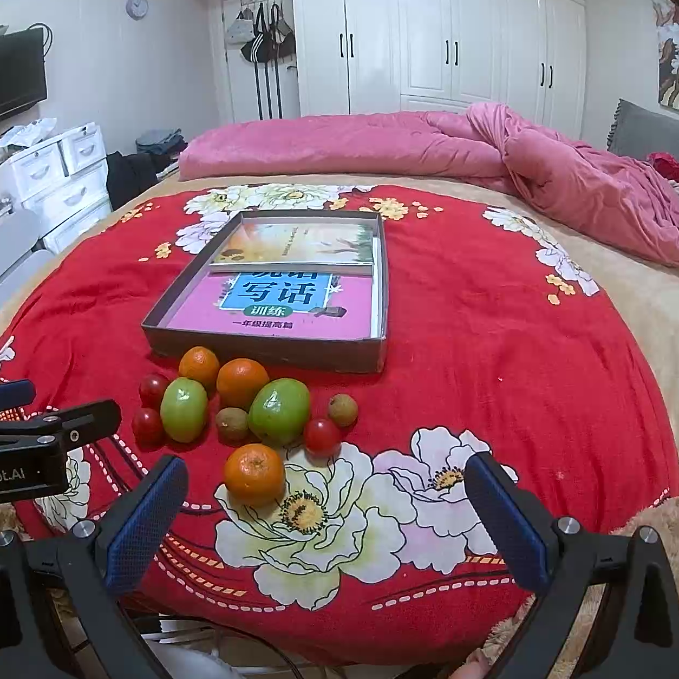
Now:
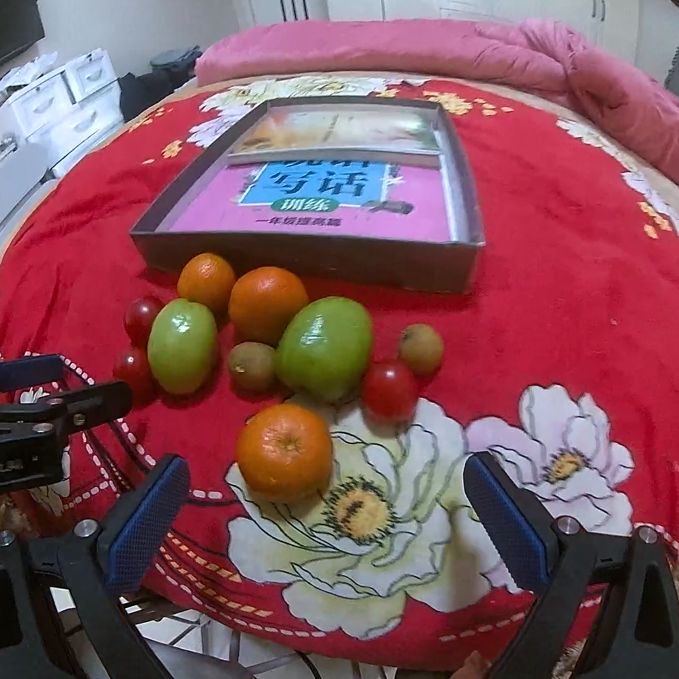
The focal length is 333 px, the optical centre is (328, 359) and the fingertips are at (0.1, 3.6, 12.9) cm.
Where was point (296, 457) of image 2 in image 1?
[261, 472]
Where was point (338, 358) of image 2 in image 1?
[287, 416]
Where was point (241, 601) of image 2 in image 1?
[223, 584]
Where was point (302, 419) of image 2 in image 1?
[265, 450]
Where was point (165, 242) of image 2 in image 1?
[167, 335]
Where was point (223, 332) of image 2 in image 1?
[212, 400]
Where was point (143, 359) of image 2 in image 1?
[156, 417]
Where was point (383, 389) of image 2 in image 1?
[317, 434]
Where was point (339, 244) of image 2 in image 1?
[289, 343]
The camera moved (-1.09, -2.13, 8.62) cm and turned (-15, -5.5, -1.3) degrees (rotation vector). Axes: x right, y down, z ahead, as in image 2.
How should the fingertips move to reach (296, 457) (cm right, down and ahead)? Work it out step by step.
In image 1: (261, 472)
Lens distortion: small
Corrected for the turn = (261, 472) rotated by (15, 5.5, 1.3) degrees = (295, 379)
Parallax in y = 379 - 457 = -78 px
Pixels from centre = 379 - 359 = 20 px
Depth = (focal length * move down - pixels from centre * move ahead) / parallax = (333 * (-2.13) - 20 * 8.62) / (-78) = (-709.29 - 172.4) / (-78) = -881.69 / (-78) = 11.3 cm
Right of the camera = (x - centre x) * depth / focal length = (296 - 328) * 11.3 / 333 = -1.1 cm
Down from the camera = (y - centre y) * depth / focal length = (457 - 359) * 11.3 / 333 = 3.3 cm
From the fingertips = (right, down, depth) - fingertips = (-1.1, 3.3, 11.3) - (0.1, 3.6, 12.9) = (-1.2, -0.3, -1.6) cm
Between the fingers? yes
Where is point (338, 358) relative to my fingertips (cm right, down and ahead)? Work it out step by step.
In image 1: (287, 416)
Lens distortion: small
Corrected for the turn = (287, 416) rotated by (15, 5.5, 1.3) degrees = (319, 327)
Parallax in y = 327 - 358 = -31 px
Pixels from centre = 327 - 359 = -32 px
Depth = (focal length * move down - pixels from centre * move ahead) / parallax = (333 * (-2.13) - (-32) * 8.62) / (-31) = (-709.29 - (-275.84)) / (-31) = -433.45 / (-31) = 14.0 cm
Right of the camera = (x - centre x) * depth / focal length = (338 - 328) * 14.0 / 333 = 0.4 cm
Down from the camera = (y - centre y) * depth / focal length = (358 - 359) * 14.0 / 333 = 0.0 cm
From the fingertips = (right, down, depth) - fingertips = (0.4, 0.0, 14.0) - (0.1, 3.6, 12.9) = (0.3, -3.6, 1.1) cm
Between the fingers? no
